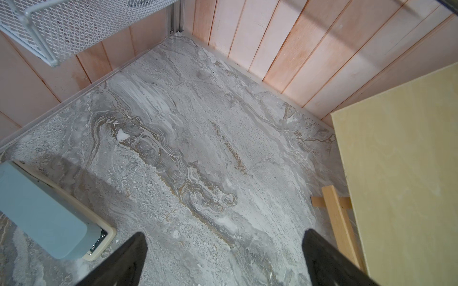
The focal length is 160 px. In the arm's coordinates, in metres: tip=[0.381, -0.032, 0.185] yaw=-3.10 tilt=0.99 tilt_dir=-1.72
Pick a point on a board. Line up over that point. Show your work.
Board: at (401, 173)
Going straight down, the gripper lands at: (193, 237)
Gap right in the image ≈ 0.249 m
Gap up in the image ≈ 0.067 m
Image right, in the arm's axes = (cos(yaw), sin(yaw)) = (cos(-3.10), sin(-3.10)) = (-0.999, -0.042)
Image up, in the arm's axes = (-sin(yaw), cos(yaw)) = (0.042, -0.999)
Move = gap right · image right + gap up · image up = 0.249 · (-0.999, -0.042) + 0.067 · (0.042, -0.999) = (-0.246, -0.077) m
Target = tip + move = (0.381, -0.032) + (-0.246, -0.077) = (0.135, -0.109) m
Distance to move = √((-0.246)² + (-0.077)²) = 0.258 m
Lined up already (within 0.02 m)? 0.258 ≥ 0.02, so no
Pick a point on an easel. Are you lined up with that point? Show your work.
Easel: at (334, 213)
Going straight down, the gripper lands at: (193, 237)
Gap right in the image ≈ 0.210 m
Gap up in the image ≈ 0.030 m
Image right, in the arm's axes = (cos(yaw), sin(yaw)) = (cos(-3.10), sin(-3.10)) = (-0.999, -0.042)
Image up, in the arm's axes = (-sin(yaw), cos(yaw)) = (0.042, -0.999)
Move = gap right · image right + gap up · image up = 0.210 · (-0.999, -0.042) + 0.030 · (0.042, -0.999) = (-0.209, -0.039) m
Target = tip + move = (0.381, -0.032) + (-0.209, -0.039) = (0.172, -0.071) m
Distance to move = √((-0.209)² + (-0.039)²) = 0.213 m
Lined up (within 0.02 m)? 0.213 ≥ 0.02, so no
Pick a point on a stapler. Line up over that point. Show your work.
Stapler: at (42, 210)
Going straight down, the gripper lands at: (193, 237)
Gap right in the image ≈ -0.163 m
Gap up in the image ≈ 0.024 m
Image right, in the arm's axes = (cos(yaw), sin(yaw)) = (cos(-3.10), sin(-3.10)) = (-0.999, -0.042)
Image up, in the arm's axes = (-sin(yaw), cos(yaw)) = (0.042, -0.999)
Move = gap right · image right + gap up · image up = -0.163 · (-0.999, -0.042) + 0.024 · (0.042, -0.999) = (0.164, -0.017) m
Target = tip + move = (0.381, -0.032) + (0.164, -0.017) = (0.545, -0.049) m
Distance to move = √(0.164² + (-0.017)²) = 0.165 m
Lined up already (within 0.02 m)? 0.165 ≥ 0.02, so no
